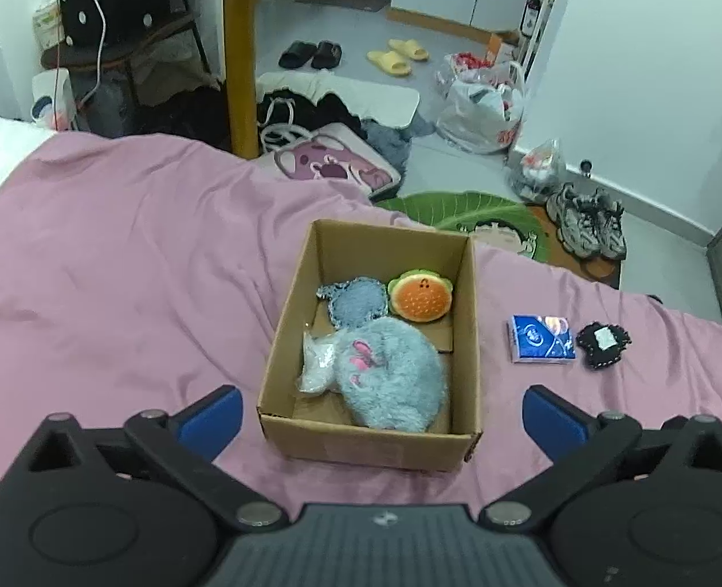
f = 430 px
- Euclidean distance the blue tissue pack at (540, 337) to the orange burger plush at (421, 295) (cm): 14
- distant one of the point at (469, 423), the point at (656, 514): point at (469, 423)
- which nearer the orange burger plush at (421, 295) vs the fluffy grey-blue plush at (391, 375): fluffy grey-blue plush
- relative depth the point at (374, 213) wrt the small black pouch at (603, 344) (cm): 11
- the blue tissue pack at (540, 337) observed depth (cm): 42
- 3D dist the small black pouch at (603, 344) to the fluffy grey-blue plush at (391, 375) (cm): 27
- more distant of the point at (196, 98) / the pink bedsheet at (103, 276): point at (196, 98)
